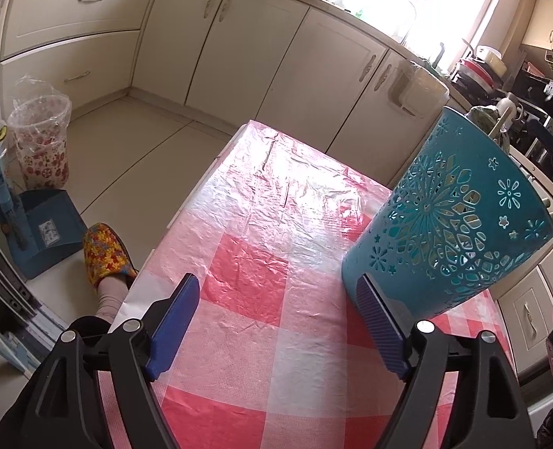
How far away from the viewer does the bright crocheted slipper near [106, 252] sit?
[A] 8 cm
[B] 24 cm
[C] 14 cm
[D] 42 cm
D
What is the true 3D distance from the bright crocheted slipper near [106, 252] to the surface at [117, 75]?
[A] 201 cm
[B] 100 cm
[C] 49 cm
B
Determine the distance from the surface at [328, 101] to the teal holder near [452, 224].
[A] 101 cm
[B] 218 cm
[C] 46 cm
A
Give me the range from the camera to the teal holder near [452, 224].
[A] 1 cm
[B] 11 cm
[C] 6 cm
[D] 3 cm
B
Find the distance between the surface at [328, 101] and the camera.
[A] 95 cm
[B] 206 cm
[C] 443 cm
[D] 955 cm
A
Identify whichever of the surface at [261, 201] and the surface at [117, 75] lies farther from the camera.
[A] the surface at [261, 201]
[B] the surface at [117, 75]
B
